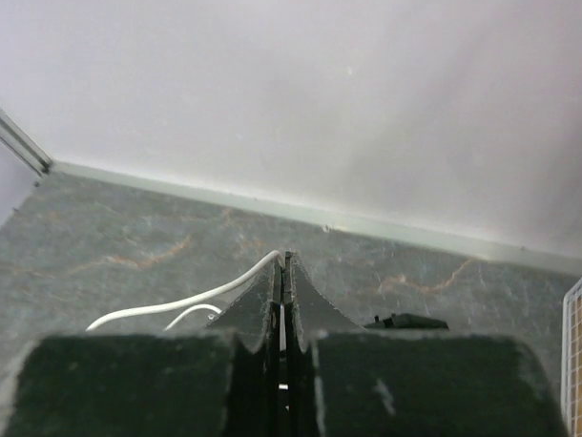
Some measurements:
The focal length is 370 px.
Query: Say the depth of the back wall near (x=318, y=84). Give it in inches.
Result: 13.4 inches
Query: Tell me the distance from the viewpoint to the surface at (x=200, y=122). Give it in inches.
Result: 17.4 inches
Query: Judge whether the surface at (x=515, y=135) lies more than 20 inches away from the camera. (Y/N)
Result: N
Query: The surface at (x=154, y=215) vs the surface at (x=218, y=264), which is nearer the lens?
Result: the surface at (x=218, y=264)
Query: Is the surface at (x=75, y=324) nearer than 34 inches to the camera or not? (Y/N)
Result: Y
